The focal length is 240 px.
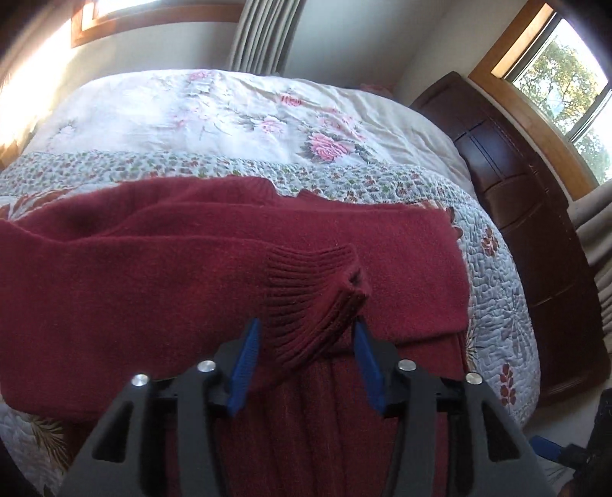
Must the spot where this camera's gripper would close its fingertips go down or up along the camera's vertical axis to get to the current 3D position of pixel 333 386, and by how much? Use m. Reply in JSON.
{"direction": "down", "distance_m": 0.050}

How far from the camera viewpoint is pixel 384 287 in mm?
192

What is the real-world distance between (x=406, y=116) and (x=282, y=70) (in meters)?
0.942

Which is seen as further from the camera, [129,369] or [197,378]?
[129,369]

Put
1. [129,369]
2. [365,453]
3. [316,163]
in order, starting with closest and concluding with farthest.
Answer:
[129,369], [365,453], [316,163]

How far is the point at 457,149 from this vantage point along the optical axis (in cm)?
92.0

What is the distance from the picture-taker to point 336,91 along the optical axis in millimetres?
855

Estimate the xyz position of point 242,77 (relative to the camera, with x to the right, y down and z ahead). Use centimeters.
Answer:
(-25.9, -74.2, 71.8)

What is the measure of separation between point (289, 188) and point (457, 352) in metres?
0.337

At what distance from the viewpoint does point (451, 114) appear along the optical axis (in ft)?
3.078

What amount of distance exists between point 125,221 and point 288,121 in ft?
2.208

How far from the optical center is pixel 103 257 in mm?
130

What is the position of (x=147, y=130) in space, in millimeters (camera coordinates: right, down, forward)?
(-465, -377, 493)

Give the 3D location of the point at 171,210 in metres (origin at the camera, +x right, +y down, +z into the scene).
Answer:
(-0.110, -0.041, 0.167)

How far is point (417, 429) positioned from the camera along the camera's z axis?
1.79 inches

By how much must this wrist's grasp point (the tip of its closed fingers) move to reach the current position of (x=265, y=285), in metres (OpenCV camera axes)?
(-0.025, -0.019, 0.012)

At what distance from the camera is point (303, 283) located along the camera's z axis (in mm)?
140

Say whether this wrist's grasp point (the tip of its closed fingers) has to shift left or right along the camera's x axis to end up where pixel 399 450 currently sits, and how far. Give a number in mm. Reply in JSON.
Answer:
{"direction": "right", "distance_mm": 24}

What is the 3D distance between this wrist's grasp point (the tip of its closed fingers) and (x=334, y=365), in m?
0.044

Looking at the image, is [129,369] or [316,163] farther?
[316,163]

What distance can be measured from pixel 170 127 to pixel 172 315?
2.130 ft

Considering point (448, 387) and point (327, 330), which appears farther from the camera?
point (327, 330)

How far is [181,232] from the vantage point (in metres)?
0.161

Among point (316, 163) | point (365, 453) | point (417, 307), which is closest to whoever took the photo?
point (365, 453)

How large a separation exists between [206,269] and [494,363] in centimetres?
50.8

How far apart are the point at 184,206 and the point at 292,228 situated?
3.67 inches

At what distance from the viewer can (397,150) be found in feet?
2.371
